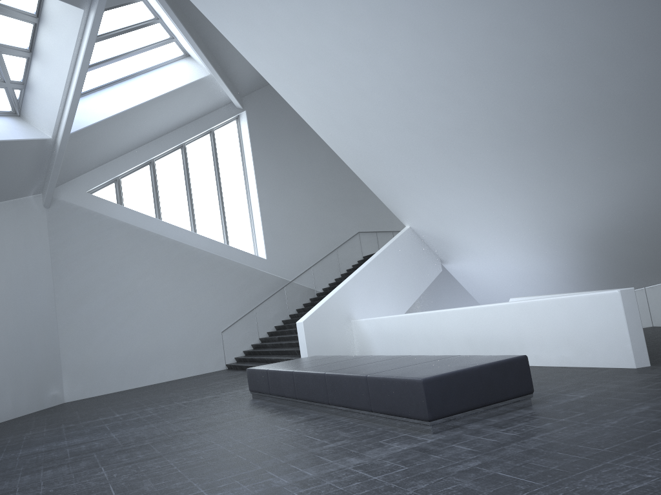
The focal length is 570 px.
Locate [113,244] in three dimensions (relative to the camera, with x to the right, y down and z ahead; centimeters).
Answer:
(-670, -9, 1771)

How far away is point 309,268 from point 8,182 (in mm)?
11396

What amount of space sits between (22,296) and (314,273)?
1099 centimetres

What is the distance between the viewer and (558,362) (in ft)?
29.6

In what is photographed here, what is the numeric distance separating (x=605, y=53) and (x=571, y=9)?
81 centimetres

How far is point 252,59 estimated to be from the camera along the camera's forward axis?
14.0m

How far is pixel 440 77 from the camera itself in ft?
33.5

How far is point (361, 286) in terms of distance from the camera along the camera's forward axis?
51.5 feet

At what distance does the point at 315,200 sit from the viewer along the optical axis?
78.0ft

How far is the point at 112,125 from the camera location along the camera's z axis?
55.3ft

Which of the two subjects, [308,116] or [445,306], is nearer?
[308,116]

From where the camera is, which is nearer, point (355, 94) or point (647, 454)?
point (647, 454)

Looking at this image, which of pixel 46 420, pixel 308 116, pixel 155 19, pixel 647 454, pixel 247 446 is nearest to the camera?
pixel 647 454

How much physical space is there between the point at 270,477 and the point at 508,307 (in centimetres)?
607

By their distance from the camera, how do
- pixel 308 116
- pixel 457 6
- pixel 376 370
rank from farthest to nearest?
pixel 308 116, pixel 457 6, pixel 376 370

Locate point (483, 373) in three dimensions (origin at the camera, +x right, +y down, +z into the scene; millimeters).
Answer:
(1665, 1371, 6219)

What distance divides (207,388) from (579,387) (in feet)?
30.7

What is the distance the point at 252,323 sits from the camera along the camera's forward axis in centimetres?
2058

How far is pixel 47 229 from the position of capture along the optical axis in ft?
54.1

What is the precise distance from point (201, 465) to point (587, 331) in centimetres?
583

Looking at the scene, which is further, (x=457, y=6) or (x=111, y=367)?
(x=111, y=367)

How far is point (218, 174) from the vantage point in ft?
70.1

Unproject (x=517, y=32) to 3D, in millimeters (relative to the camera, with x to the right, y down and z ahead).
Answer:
(2680, -3088, 8210)
